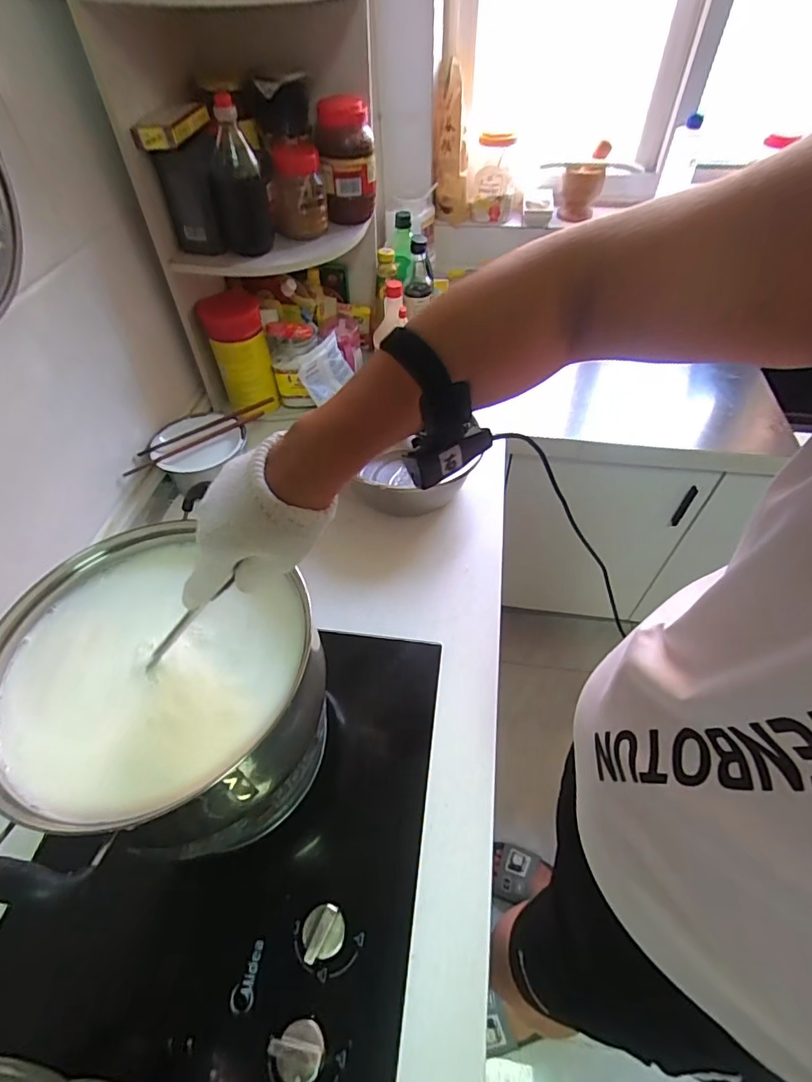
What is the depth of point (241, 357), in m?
0.871
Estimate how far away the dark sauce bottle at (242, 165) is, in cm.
71.8
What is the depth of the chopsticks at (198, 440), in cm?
83.3
